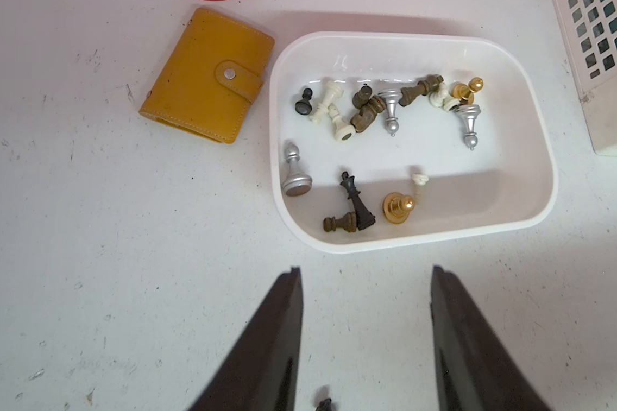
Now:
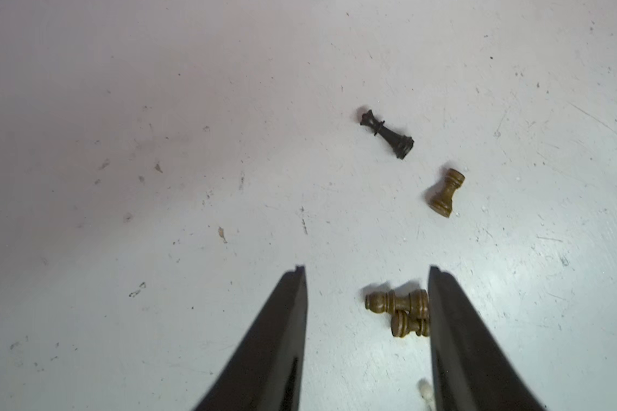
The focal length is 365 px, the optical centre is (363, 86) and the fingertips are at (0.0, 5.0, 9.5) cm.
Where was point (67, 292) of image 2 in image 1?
out of view
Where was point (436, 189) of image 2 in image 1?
out of view
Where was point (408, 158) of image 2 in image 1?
out of view
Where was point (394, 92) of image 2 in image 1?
[360, 378]
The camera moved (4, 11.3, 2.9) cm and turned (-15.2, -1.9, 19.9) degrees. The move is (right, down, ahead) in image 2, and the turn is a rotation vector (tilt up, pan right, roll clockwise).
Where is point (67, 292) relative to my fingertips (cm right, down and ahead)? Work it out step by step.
In image 1: out of view, so can't triangulate
Depth by eye ~ 23.4 cm
Right of the camera ~ -19.1 cm
Down from the camera ~ 12.4 cm
From the fingertips = (right, down, depth) - fingertips = (-19.1, 12.4, 23.4) - (0.0, 5.0, 9.5) = (-19.1, 7.4, 13.9) cm
Between the fingers? no
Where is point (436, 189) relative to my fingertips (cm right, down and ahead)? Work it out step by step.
In image 1: out of view, so can't triangulate
Depth by eye ~ 27.6 cm
Right of the camera ~ 5.5 cm
Down from the camera ~ 7.3 cm
From the fingertips = (right, down, depth) - fingertips = (5.5, 7.3, 27.6) - (0.0, 5.0, 9.5) = (5.5, 2.3, 18.1) cm
Between the fingers? no
